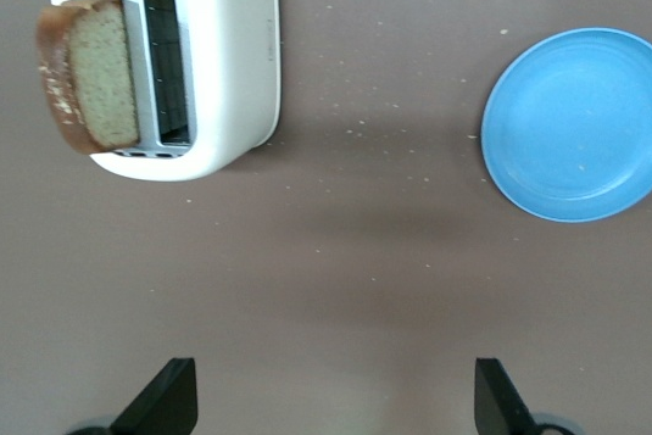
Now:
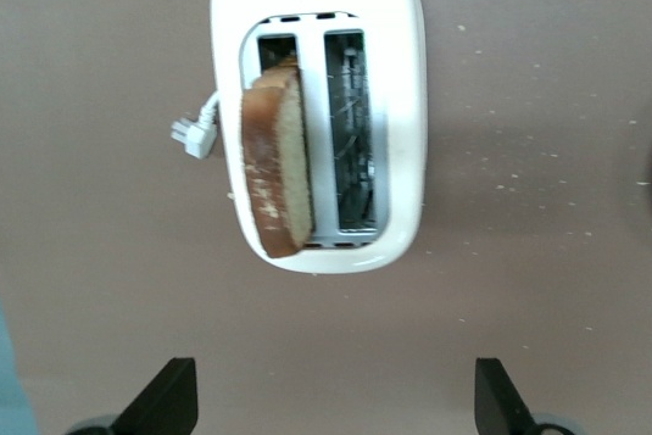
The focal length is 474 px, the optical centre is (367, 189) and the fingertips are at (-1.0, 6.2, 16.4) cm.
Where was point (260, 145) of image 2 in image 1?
[51, 50]
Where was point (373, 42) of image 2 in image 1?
out of view
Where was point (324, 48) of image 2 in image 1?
out of view
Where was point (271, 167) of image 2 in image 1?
[61, 69]
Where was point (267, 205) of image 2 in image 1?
[60, 101]
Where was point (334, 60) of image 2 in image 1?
out of view
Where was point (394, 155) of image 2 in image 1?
[199, 79]
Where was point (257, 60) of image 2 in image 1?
out of view
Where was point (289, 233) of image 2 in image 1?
[86, 129]
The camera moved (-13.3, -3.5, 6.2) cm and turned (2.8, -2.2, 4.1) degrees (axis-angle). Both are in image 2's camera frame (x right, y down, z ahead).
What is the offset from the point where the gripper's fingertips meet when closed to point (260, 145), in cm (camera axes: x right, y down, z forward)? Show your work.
Match in image 1: (51, 50)
Lens distortion: small
Corrected for the turn = (51, 50) rotated by (-2.8, 2.2, -4.1) degrees = (72, 99)
Parallax in x = 72 - 260 = -188 px
Pixels from centre = 72 - 367 = -295 px
Depth = (focal length * move right - pixels from centre * move ahead) / parallax = (474 * (-13.3) - (-295) * 6.2) / (-188) = (-6304.2 - (-1829)) / (-188) = -4475.2 / (-188) = 23.8 cm
Right of the camera = (x - centre x) * depth / focal length = (260 - 367) * 23.8 / 474 = -5.4 cm
Down from the camera = (y - centre y) * depth / focal length = (145 - 189) * 23.8 / 474 = -2.2 cm
From the fingertips = (right, down, depth) - fingertips = (-5.4, -2.2, 23.8) - (-1.0, 6.2, 16.4) = (-4.4, -8.4, 7.4) cm
Between the fingers? no
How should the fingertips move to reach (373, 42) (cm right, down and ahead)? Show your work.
Match in image 1: out of view, so can't triangulate
Depth ≈ 28.0 cm
Right of the camera = (x - centre x) * depth / focal length = (373 - 367) * 28.0 / 474 = 0.4 cm
Down from the camera = (y - centre y) * depth / focal length = (42 - 189) * 28.0 / 474 = -8.7 cm
From the fingertips = (right, down, depth) - fingertips = (0.4, -8.7, 28.0) - (-1.0, 6.2, 16.4) = (1.4, -14.9, 11.6) cm
Between the fingers? no
